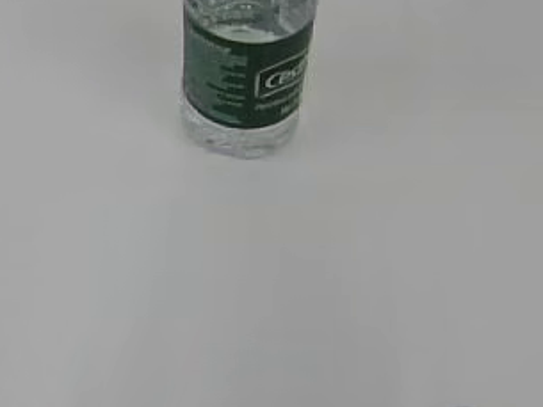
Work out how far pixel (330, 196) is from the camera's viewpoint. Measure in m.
Roughly 0.422 m

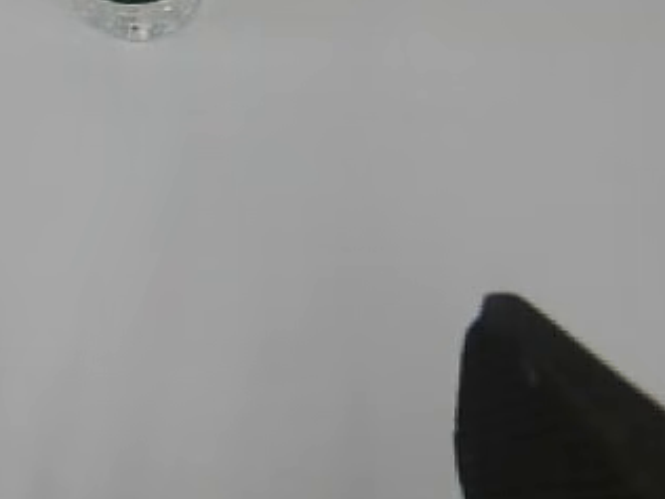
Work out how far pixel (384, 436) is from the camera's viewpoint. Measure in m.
Roughly 0.358 m

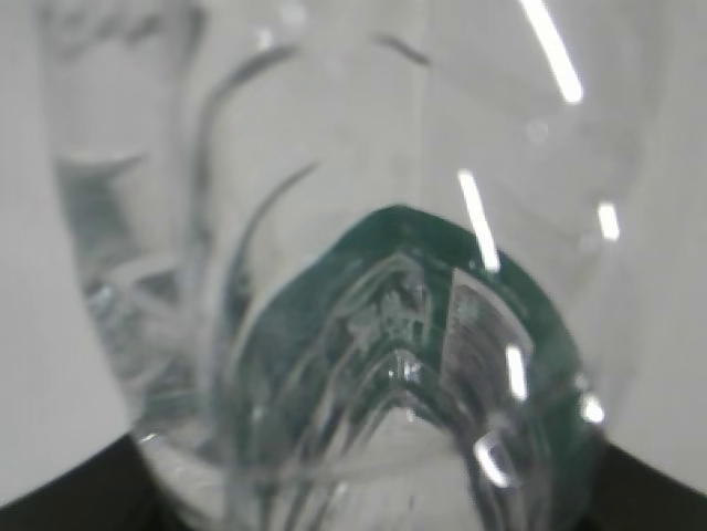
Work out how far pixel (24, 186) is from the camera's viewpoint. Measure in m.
Roughly 0.350 m

